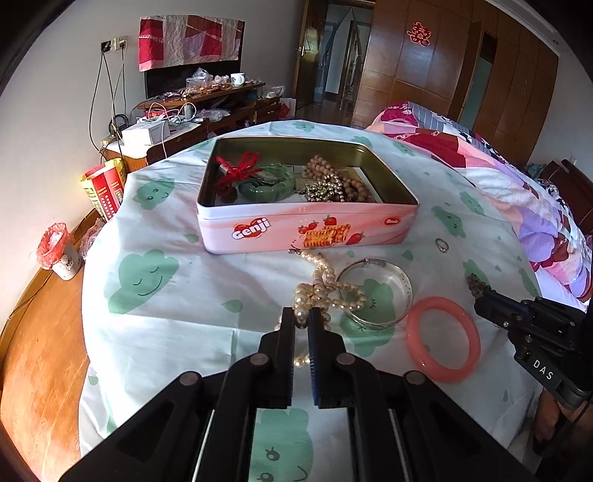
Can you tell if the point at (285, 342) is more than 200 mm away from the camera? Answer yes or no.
no
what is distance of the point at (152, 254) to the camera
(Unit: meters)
0.157 m
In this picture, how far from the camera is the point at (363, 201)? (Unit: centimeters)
24.0 cm
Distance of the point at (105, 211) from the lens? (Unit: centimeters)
84.9 cm
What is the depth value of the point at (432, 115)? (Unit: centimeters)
128.9 cm
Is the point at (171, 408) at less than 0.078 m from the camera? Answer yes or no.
yes
